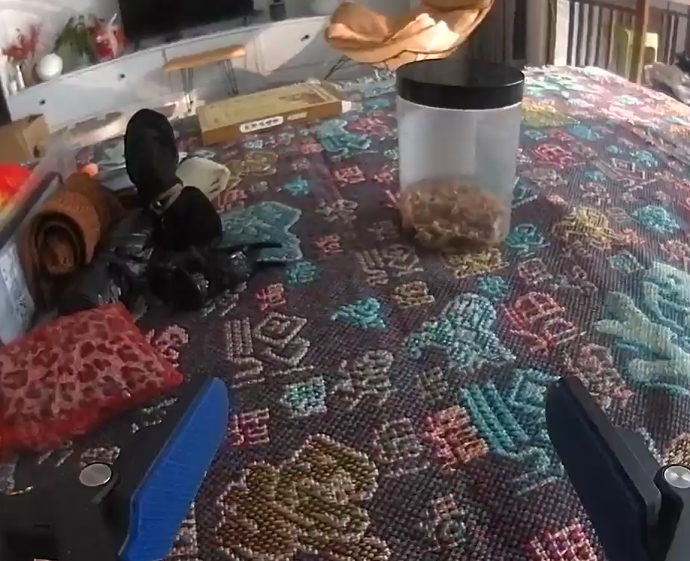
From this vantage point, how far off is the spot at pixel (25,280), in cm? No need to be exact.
28
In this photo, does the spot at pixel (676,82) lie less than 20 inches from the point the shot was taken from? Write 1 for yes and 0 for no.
0
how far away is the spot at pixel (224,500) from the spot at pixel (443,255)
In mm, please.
213
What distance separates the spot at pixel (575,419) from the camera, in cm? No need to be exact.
9
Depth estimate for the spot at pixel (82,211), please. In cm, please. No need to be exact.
28
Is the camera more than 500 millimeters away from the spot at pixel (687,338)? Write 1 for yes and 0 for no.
0
